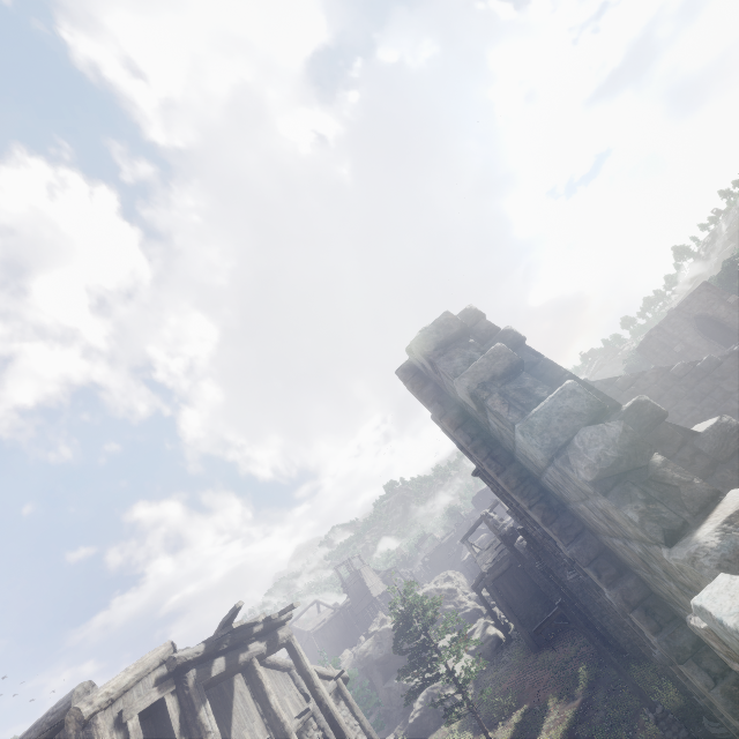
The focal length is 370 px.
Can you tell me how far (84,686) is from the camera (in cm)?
721

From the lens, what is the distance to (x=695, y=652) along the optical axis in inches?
180

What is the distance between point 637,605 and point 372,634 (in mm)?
39488

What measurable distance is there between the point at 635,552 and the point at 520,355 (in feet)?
12.4

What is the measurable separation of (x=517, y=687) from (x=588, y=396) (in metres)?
27.8

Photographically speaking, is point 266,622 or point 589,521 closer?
point 589,521

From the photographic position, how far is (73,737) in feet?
21.9

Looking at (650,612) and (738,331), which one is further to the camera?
(738,331)

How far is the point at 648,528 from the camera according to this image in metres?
2.87

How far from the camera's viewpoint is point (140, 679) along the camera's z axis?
7.89 meters

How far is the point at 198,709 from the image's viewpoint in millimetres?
8203

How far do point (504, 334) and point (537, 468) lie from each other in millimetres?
3041

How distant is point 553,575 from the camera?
1942cm

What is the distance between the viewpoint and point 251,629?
10.9m

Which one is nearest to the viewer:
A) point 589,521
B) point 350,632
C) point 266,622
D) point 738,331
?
point 589,521

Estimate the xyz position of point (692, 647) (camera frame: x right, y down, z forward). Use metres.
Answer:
(4.01, 3.45, 4.59)

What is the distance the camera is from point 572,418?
3.59 m

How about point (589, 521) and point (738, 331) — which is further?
point (738, 331)

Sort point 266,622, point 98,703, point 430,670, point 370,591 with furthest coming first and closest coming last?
point 370,591 > point 430,670 > point 266,622 > point 98,703

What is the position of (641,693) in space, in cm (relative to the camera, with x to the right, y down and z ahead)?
(868, 1033, 1179)

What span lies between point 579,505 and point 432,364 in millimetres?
2500

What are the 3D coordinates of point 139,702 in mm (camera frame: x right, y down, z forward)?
(-4693, 6786, 7527)

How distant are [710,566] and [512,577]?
2969cm
